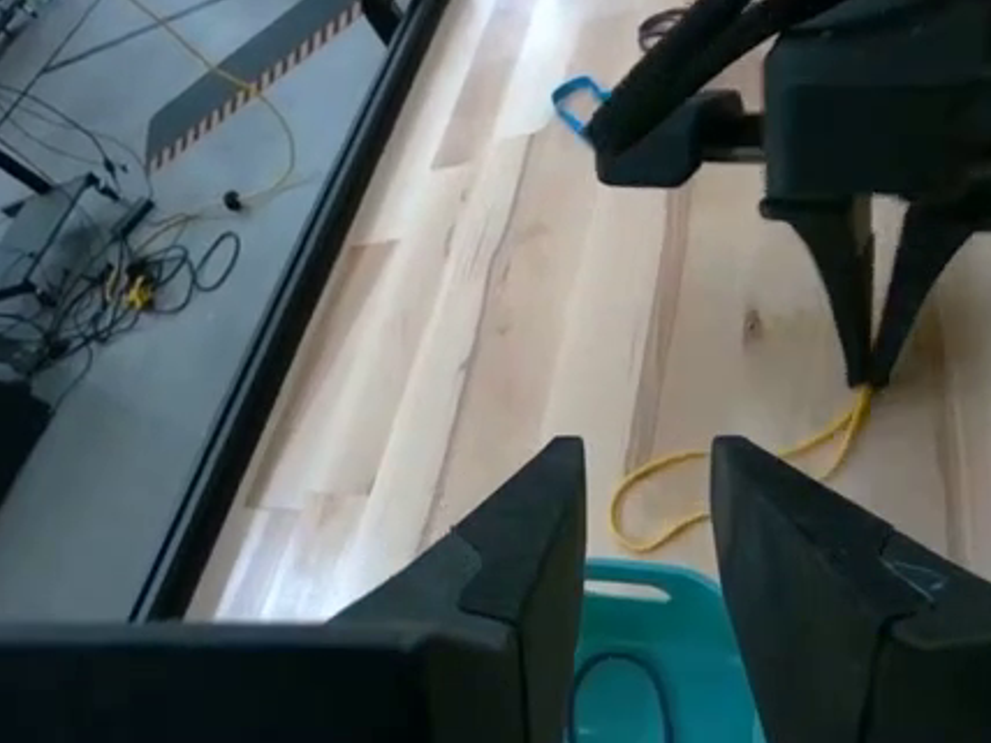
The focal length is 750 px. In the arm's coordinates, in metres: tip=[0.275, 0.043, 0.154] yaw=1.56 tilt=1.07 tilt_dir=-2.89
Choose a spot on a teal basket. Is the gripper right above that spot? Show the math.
Teal basket: at (654, 619)
Going straight down, the gripper lands at: (847, 698)
Gap right in the picture: about -0.052 m
Gap up in the picture: about 0.024 m
Picture right, in the arm's axes = (cos(yaw), sin(yaw)) = (cos(1.56), sin(1.56)) = (0.011, 1.000)
Picture up, in the arm's axes = (-sin(yaw), cos(yaw)) = (-1.000, 0.011)
Move = gap right * picture right + gap up * picture up = -0.052 * (0.011, 1.000) + 0.024 * (-1.000, 0.011) = (-0.025, -0.052) m
New position = tip + move = (0.275, 0.043) + (-0.025, -0.052) = (0.250, -0.009) m
Distance to move = sqrt((-0.025)^2 + (-0.052)^2) = 0.058 m
Lined up (within 0.02 m)? 0.058 >= 0.02, so no
